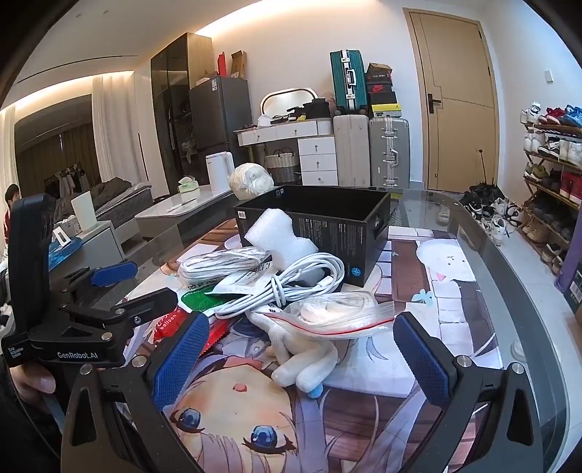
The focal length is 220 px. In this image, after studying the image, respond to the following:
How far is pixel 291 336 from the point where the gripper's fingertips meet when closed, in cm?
2.6

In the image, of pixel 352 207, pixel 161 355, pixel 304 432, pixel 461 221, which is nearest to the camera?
pixel 161 355

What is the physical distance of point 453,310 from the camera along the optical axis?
17.8 cm

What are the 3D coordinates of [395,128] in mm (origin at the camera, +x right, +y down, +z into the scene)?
(761, -1004, 1502)

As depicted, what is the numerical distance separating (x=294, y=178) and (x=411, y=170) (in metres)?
1.257

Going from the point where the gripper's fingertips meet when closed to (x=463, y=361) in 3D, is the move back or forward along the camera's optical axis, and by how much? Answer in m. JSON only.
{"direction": "back", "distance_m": 0.070}

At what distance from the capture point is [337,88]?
1533 mm

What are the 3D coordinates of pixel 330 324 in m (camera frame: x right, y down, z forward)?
(0.016, 0.041, 0.121)

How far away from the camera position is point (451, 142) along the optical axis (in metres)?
1.722

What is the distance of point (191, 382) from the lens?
141 mm

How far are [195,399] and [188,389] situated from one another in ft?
0.038

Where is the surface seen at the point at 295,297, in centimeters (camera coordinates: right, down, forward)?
(-0.6, 4.0, 19.5)

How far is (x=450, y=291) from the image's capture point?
0.660 ft

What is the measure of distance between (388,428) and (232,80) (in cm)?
278.0

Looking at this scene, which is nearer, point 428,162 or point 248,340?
point 248,340

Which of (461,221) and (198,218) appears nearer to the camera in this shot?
(461,221)

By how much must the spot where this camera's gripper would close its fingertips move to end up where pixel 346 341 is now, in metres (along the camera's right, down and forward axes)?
(0.036, 0.037, 0.042)

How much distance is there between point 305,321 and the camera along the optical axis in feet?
0.430

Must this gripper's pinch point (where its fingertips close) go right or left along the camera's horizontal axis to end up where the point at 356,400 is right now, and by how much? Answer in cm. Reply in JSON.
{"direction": "right", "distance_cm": 3.6}

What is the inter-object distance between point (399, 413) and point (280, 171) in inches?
88.94

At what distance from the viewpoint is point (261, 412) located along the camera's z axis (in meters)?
0.121

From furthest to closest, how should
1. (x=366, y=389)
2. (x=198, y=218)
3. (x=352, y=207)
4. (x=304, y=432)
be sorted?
(x=198, y=218) > (x=352, y=207) > (x=366, y=389) > (x=304, y=432)

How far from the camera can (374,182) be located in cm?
182.2

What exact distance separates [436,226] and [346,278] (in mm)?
235

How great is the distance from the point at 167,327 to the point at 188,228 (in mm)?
357

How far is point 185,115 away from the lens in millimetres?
2121
